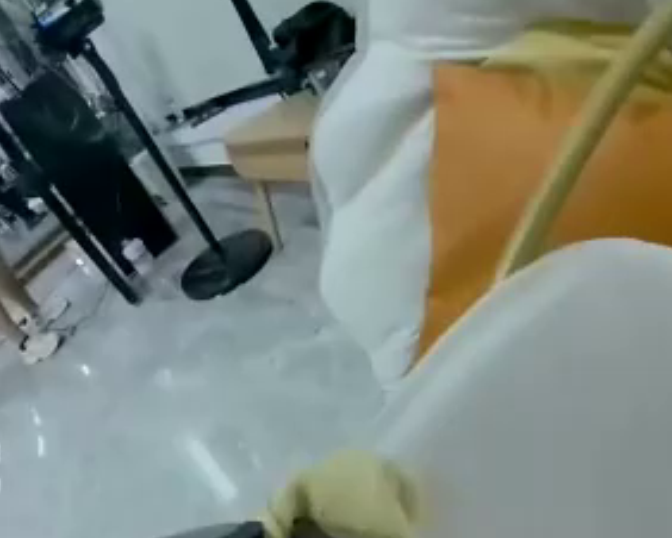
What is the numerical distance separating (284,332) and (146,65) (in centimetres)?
279.4

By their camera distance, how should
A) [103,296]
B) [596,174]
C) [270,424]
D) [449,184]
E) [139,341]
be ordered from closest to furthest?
[596,174], [449,184], [270,424], [139,341], [103,296]

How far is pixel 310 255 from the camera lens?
144.5 cm

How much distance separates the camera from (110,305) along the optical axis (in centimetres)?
166.0

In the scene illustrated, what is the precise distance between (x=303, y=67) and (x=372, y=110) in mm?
1047

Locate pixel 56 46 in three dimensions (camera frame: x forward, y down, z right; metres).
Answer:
(0.871, -0.743, -0.820)

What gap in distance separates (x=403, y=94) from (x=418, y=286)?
8.91 inches

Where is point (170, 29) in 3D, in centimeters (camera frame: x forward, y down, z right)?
(214.4, -166.8, -104.2)

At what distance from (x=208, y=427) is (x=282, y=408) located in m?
0.243

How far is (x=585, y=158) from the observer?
281 millimetres

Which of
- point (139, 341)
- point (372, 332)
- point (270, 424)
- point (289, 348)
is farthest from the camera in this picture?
point (139, 341)

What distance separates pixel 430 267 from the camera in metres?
0.421

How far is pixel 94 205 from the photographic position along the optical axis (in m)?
1.513

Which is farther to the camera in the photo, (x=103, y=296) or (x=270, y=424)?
(x=103, y=296)

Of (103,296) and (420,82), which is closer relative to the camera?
(420,82)

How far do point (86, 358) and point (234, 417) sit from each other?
3.173ft

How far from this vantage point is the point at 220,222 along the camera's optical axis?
6.493 feet

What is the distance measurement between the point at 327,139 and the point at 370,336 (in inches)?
10.99

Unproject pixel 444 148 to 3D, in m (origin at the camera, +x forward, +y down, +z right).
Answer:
(0.375, -0.126, 0.112)

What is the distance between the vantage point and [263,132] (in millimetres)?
1101

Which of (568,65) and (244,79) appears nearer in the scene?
(568,65)

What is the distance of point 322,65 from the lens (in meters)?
1.123

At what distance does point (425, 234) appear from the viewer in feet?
1.384
